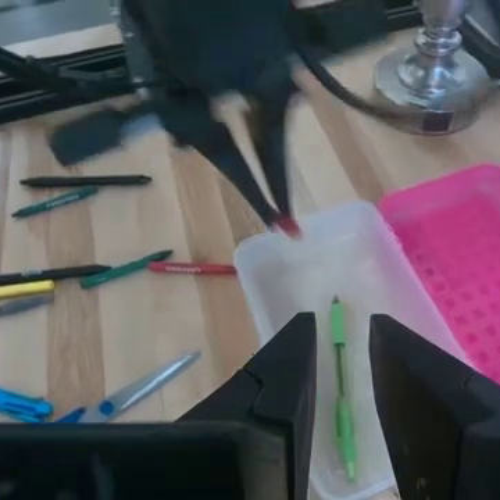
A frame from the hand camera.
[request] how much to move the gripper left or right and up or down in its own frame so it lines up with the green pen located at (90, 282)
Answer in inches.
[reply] left 8.0 in, down 4.4 in
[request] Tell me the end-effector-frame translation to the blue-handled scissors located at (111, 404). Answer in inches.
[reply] left 6.1 in, down 6.8 in, forward 7.4 in
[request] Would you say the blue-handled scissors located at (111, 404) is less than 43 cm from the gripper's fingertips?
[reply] yes
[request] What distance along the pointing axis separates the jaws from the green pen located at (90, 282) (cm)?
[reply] ~27.9 cm
